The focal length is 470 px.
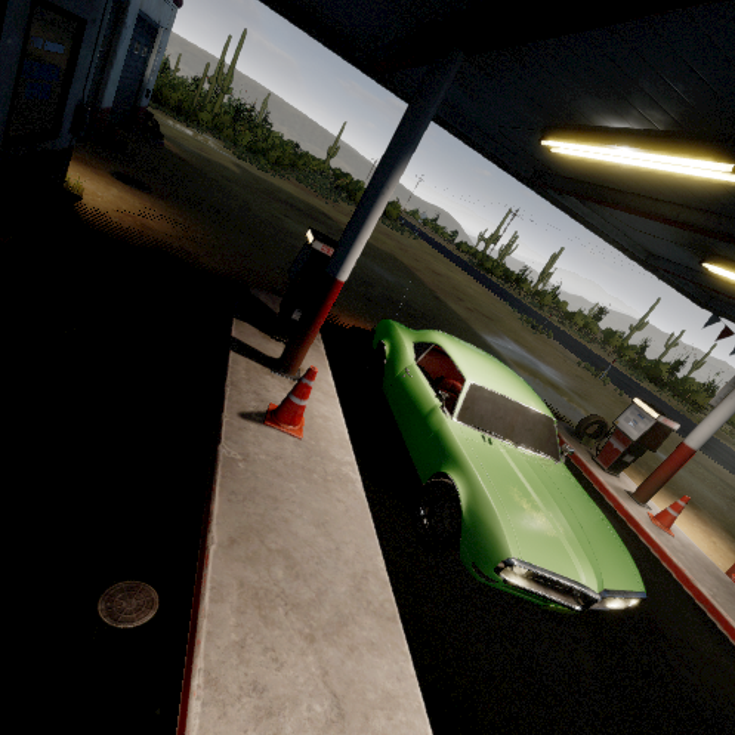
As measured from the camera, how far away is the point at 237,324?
21.3 ft

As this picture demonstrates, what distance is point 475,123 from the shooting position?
27.7ft

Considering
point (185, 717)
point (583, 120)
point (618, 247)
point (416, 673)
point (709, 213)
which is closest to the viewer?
point (185, 717)

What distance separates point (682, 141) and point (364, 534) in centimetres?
439

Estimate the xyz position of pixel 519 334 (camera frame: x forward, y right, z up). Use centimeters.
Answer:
(2251, 717, 152)

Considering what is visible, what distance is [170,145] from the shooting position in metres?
18.6

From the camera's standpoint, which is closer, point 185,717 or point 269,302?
point 185,717

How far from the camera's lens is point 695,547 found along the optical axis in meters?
8.36

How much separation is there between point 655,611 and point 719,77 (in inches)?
234

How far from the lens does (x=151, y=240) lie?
323 inches

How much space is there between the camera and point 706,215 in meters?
5.74

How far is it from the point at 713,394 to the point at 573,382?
58.9m

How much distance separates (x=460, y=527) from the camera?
4.26m

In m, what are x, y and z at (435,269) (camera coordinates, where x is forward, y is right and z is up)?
(30.17, 4.26, 6.14)

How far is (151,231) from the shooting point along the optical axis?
336 inches

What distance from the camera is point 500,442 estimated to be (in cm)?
533

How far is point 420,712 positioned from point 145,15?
1653cm

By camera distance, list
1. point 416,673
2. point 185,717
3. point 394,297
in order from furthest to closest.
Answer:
point 394,297 → point 416,673 → point 185,717

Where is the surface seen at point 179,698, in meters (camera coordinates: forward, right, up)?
(2.46, -1.01, -1.77)

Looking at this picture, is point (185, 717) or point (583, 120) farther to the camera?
point (583, 120)

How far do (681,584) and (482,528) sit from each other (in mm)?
5254

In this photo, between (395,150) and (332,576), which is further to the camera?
(395,150)

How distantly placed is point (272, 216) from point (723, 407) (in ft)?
46.1
